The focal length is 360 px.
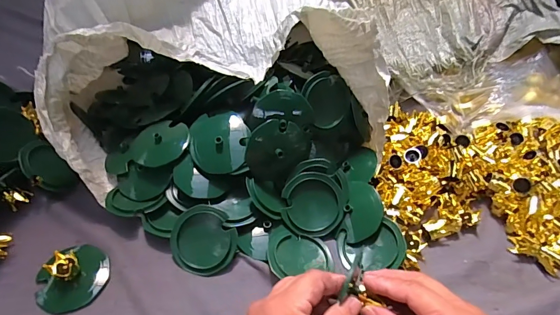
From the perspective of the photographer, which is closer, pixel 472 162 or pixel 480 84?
pixel 472 162

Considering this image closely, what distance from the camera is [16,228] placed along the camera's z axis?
0.451 m

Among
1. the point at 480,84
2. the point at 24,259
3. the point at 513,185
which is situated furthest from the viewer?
the point at 480,84

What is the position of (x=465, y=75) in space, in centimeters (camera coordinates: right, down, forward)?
(32.4, -14.3, 63.9)

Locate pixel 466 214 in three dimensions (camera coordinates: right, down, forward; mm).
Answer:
(244, 74, 478)

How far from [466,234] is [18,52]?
838mm

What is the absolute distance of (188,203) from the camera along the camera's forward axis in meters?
0.444

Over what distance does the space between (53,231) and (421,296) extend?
42.2 centimetres

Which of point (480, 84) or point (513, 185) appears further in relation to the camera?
point (480, 84)

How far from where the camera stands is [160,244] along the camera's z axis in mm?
442

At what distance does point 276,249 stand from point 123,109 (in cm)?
34.7

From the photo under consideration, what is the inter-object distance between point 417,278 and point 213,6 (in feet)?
1.602

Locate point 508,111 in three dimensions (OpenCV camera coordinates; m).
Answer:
(0.349, -0.071, 0.557)

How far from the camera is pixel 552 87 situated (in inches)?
24.92

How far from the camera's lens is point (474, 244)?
45.2cm

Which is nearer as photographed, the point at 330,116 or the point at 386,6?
the point at 330,116

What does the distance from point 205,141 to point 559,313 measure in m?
0.449

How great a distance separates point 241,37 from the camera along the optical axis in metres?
0.553

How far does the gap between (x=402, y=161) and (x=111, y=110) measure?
451mm

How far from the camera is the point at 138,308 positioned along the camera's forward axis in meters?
0.383

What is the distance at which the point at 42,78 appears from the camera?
43.1 centimetres

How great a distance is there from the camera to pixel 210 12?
1.882 feet

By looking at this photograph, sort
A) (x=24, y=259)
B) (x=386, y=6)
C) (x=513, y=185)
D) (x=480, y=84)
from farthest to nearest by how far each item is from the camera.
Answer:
(x=386, y=6) → (x=480, y=84) → (x=513, y=185) → (x=24, y=259)
